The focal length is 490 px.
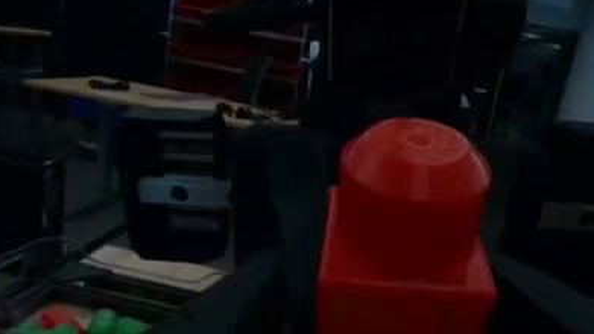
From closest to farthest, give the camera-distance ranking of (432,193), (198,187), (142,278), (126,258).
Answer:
(432,193) → (198,187) → (142,278) → (126,258)

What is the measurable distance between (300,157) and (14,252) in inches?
22.33

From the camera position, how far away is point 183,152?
17.2 cm

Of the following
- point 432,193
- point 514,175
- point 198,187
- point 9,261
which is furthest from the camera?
point 9,261

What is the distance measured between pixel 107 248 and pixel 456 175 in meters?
0.829

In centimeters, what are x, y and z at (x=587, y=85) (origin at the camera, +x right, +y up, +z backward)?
(258.8, 72.7, -420.2)

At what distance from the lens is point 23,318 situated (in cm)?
60.6

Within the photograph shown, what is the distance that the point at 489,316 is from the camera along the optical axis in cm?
8.2

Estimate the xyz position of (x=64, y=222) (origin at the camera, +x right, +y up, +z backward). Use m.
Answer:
(-1.223, -0.297, -2.688)

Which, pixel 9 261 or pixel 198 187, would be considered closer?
pixel 198 187

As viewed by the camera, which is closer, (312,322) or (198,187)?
(312,322)

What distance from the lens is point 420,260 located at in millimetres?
78

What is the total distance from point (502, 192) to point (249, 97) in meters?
3.260

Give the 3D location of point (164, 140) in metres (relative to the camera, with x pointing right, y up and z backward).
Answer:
(-0.044, 0.009, -0.171)

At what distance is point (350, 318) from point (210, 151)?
101 millimetres

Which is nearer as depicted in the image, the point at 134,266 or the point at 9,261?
the point at 9,261

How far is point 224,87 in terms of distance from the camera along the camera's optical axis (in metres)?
3.588

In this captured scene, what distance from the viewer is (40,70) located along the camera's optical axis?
3.519m

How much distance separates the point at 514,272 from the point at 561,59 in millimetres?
4760

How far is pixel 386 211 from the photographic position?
0.247ft

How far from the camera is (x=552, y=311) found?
7.0 centimetres

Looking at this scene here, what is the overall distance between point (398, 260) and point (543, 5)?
4.843 m

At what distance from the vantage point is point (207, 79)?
3.593 meters
